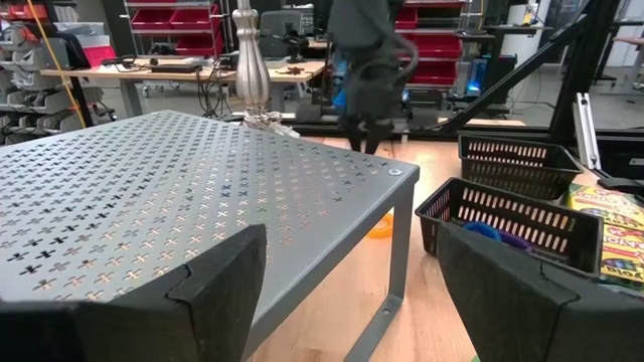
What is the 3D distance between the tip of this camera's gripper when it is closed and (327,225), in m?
0.063

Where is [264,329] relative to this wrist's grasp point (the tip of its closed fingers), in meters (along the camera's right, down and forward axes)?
(-0.033, 0.035, 0.012)

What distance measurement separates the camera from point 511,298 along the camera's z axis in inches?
2.78

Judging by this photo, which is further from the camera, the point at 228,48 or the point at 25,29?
the point at 228,48

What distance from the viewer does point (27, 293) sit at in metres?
0.129

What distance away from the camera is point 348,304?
0.988ft

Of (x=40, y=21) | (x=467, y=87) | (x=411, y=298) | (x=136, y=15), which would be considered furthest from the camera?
(x=136, y=15)

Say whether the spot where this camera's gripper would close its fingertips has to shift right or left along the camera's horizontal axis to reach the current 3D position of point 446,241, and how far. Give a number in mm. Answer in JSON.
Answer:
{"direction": "right", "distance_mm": 27}

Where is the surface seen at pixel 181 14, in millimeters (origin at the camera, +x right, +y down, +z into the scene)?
(-1838, -2179, 4147)

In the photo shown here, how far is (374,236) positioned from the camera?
394mm

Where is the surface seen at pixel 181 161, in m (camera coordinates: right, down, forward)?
(-0.114, -0.018, 0.258)

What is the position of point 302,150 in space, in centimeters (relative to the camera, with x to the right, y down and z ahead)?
(-1.9, -2.9, 27.6)

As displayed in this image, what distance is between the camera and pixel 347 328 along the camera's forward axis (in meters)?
0.277

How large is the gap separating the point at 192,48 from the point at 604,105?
5.135m

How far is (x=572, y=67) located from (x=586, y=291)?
2.346 ft

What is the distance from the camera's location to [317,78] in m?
2.624

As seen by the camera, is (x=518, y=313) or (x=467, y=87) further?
(x=467, y=87)

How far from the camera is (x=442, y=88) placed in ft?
11.825

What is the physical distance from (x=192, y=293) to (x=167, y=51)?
516.0 cm

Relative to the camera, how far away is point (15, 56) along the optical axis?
233.2cm

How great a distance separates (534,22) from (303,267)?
446.5 cm

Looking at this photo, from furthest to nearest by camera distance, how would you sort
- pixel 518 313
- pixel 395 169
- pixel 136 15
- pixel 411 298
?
pixel 136 15 → pixel 411 298 → pixel 395 169 → pixel 518 313

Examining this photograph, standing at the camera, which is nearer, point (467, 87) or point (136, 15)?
point (467, 87)

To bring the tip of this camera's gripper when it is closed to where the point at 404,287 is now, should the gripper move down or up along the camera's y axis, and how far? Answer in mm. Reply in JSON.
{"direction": "down", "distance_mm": 75}

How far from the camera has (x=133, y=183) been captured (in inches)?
8.72

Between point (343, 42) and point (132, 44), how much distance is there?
5201 mm

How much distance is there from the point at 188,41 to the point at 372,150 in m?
4.743
